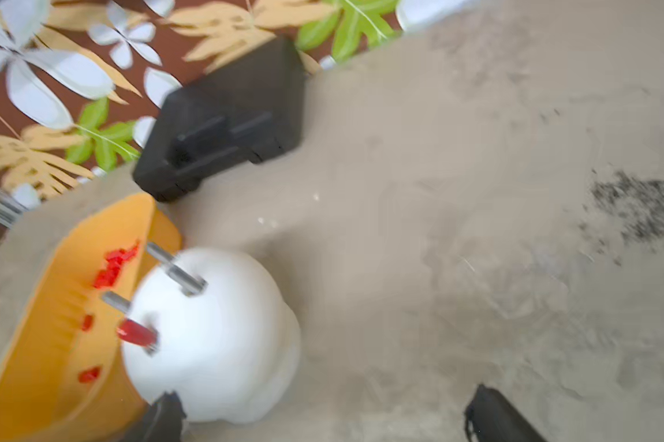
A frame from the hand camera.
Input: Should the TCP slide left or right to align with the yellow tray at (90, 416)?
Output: left
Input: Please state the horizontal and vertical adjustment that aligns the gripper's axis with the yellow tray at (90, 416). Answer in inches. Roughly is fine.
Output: left 8 and down 8
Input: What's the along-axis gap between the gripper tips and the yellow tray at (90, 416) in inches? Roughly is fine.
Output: 6
